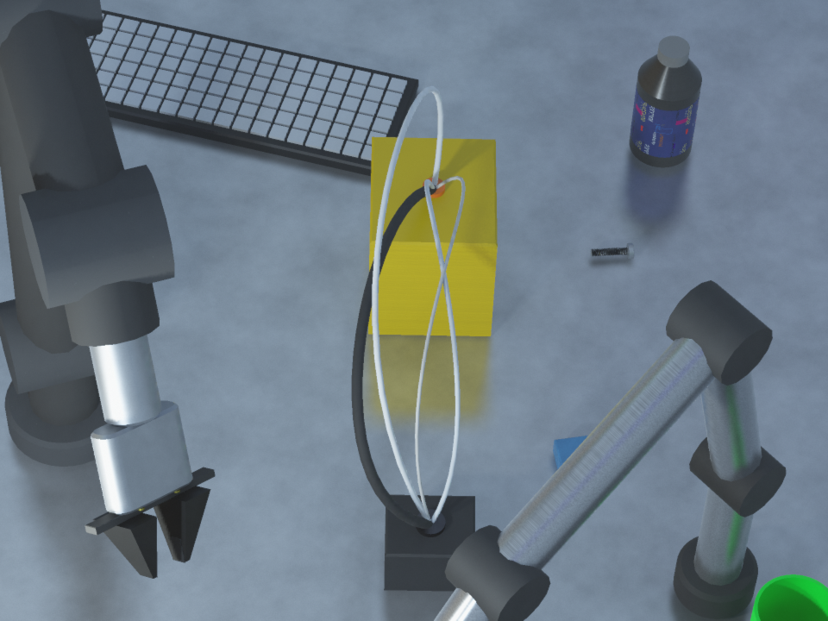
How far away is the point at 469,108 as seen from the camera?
266.8cm

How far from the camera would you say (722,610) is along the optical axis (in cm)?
228.5

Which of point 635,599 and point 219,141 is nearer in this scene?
point 635,599

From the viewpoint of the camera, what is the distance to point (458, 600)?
6.504ft

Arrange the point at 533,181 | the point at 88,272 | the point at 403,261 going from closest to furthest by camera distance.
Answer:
the point at 88,272 < the point at 403,261 < the point at 533,181

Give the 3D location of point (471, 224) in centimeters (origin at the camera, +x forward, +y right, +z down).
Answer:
(239.5, 5.2, -7.8)

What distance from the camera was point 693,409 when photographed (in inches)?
96.11

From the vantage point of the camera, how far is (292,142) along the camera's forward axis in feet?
8.578

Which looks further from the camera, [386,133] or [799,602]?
[386,133]

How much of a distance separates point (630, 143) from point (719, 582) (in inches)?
21.15

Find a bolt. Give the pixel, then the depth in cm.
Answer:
[614,251], 254.3 cm

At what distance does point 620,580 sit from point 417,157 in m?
0.436

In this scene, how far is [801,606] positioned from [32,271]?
70.5 centimetres

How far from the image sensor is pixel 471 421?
242.7 cm

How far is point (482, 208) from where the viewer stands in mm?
2407

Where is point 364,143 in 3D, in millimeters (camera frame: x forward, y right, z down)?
(2617, -49, -165)

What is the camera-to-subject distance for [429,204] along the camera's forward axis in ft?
7.404

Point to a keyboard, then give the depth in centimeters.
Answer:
(247,92), 265.5 centimeters

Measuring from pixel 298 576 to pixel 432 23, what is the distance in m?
0.688
